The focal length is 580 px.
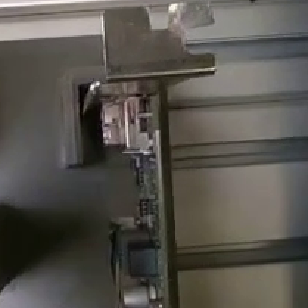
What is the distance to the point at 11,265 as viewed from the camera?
0.21 metres

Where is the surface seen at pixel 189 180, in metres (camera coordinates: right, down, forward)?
(0.013, 0.011, 0.229)

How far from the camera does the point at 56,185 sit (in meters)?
0.21

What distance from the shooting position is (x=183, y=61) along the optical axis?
0.10m

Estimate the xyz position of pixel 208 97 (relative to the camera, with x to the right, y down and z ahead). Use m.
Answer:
(0.020, -0.021, 0.231)

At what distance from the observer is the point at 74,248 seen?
21.4 cm

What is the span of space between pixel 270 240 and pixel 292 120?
0.156 feet

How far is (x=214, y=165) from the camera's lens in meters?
0.23

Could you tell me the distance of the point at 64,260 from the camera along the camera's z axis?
0.698 feet

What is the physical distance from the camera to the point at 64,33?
0.23 m

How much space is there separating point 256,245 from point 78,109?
95 millimetres

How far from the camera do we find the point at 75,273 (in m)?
0.21

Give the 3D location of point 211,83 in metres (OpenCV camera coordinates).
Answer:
(0.022, -0.027, 0.232)

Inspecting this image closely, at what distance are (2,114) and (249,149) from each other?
9.6 centimetres

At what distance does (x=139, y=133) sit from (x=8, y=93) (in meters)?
0.09

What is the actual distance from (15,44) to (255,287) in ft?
0.43

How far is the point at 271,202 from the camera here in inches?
9.12

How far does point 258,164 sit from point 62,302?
92 millimetres
